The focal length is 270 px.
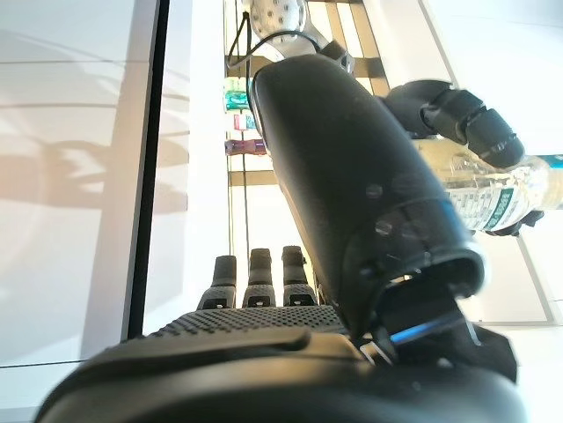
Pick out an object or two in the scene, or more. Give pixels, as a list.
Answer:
- bottle (493, 189)

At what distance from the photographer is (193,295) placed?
0.284m
